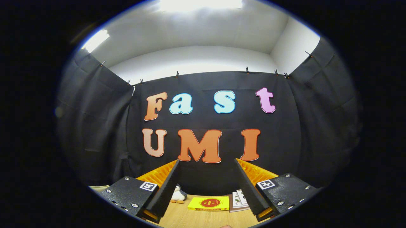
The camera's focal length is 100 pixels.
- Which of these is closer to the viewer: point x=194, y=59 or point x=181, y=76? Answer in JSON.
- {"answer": "point x=181, y=76"}
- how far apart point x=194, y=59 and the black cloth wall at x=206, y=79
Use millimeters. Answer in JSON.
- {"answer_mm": 662}
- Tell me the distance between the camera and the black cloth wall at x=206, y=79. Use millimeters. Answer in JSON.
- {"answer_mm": 1000}
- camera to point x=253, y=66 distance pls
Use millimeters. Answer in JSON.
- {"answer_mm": 1214}
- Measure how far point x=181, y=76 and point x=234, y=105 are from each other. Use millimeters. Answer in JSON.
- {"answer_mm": 710}
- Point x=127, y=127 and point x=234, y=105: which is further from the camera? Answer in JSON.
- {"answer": "point x=127, y=127"}
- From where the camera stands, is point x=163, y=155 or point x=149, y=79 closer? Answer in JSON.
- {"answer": "point x=163, y=155"}
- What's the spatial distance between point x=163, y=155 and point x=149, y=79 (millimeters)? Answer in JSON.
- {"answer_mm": 1226}
